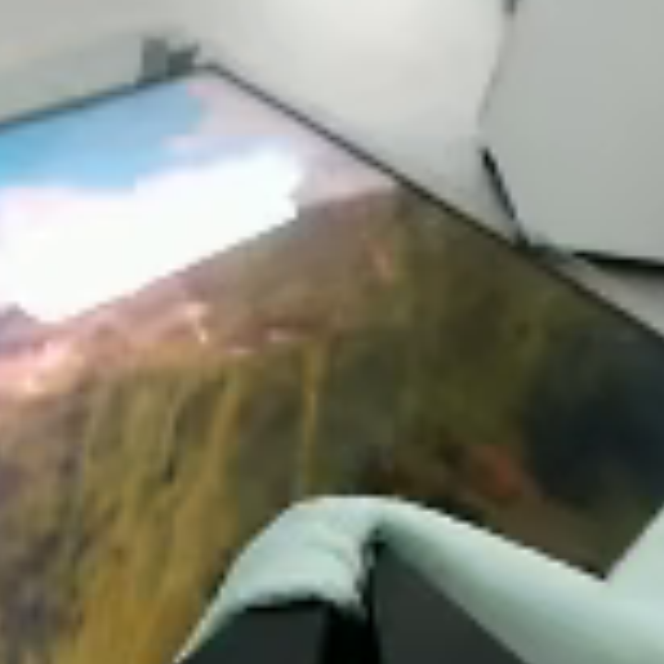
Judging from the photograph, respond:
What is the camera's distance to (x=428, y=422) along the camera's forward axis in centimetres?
115.5

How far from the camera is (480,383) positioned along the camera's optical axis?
1.211m

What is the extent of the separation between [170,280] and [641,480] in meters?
0.398

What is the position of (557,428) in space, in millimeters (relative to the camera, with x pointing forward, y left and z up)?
(1184, -173, -74)

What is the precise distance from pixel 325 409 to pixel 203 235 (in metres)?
0.238

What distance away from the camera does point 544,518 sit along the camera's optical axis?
3.591 ft

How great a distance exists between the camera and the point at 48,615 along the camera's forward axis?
0.909 metres

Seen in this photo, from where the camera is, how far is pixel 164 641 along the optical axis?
0.915 meters

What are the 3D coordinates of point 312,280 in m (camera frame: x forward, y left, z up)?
(1.281, 0.016, 0.043)

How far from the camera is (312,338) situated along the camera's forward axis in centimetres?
121.0

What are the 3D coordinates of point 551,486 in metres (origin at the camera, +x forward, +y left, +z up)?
(1.126, -0.160, -0.113)

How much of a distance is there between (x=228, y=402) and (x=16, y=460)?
0.170 meters

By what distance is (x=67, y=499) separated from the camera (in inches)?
39.14

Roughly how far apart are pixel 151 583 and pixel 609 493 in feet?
1.210

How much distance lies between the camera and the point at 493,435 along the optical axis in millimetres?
1159

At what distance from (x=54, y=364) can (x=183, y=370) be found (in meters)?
0.094

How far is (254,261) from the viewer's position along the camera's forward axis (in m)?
1.287

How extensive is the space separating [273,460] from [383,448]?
88 millimetres
